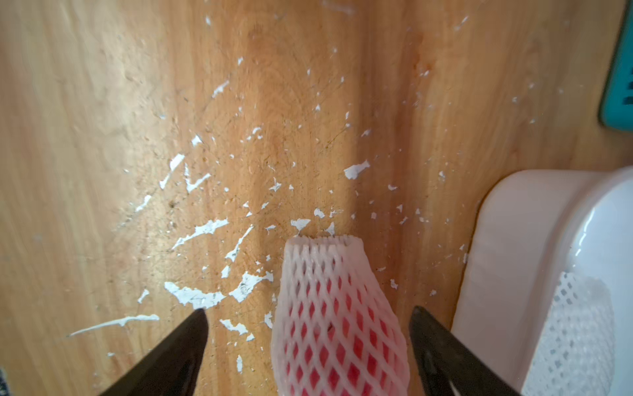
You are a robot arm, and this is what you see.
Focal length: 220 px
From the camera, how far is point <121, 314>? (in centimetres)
~14.5 centimetres

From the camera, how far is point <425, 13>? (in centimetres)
~14.7 centimetres

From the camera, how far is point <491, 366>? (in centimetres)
~16.8 centimetres

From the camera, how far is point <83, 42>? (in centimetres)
~11.2 centimetres

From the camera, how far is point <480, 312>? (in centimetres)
~18.2 centimetres

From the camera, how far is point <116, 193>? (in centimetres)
~12.9 centimetres

